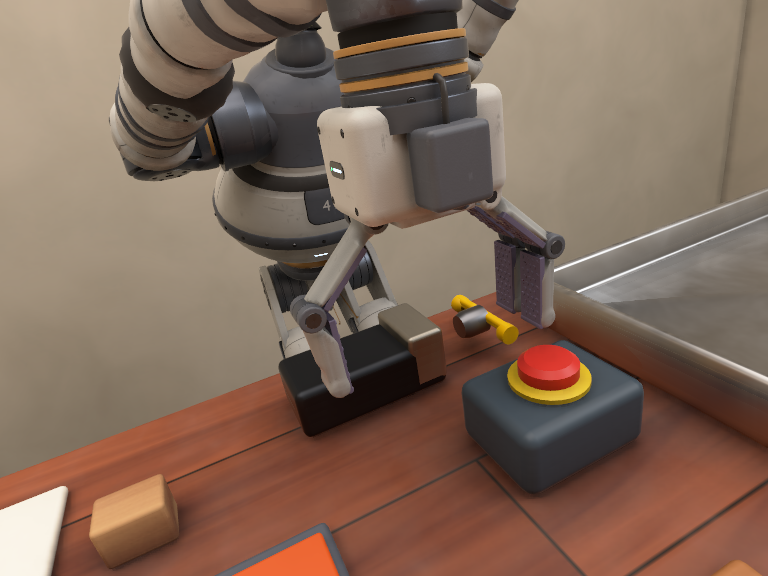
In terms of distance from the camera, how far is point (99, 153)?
1359mm

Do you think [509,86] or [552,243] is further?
[509,86]

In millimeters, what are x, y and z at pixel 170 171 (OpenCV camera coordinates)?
(-288, -157, 650)

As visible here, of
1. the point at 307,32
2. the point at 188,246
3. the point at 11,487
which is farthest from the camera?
the point at 188,246

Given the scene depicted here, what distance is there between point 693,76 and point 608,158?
0.580 meters

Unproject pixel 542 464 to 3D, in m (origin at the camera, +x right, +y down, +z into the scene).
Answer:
(0.086, 0.096, 0.263)

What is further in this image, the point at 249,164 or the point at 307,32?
the point at 249,164

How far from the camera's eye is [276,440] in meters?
0.354

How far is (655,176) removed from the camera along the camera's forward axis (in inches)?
92.02

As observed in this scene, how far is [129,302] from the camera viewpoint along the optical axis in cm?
151.8

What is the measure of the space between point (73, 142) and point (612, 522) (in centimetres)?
154.0

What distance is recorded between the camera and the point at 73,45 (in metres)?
1.260

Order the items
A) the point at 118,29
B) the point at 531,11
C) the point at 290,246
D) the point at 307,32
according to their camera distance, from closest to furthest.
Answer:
the point at 307,32 → the point at 290,246 → the point at 118,29 → the point at 531,11

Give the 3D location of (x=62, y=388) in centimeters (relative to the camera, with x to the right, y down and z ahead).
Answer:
(-101.0, 31.6, 151.6)

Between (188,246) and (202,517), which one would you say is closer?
(202,517)

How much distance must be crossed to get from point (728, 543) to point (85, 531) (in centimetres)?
36.4

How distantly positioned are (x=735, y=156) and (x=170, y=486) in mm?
3004

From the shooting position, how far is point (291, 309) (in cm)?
25.5

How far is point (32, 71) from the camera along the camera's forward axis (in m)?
1.242

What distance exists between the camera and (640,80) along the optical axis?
2105mm

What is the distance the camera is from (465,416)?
0.315m

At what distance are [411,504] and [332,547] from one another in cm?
5.2

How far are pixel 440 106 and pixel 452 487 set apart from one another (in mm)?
215
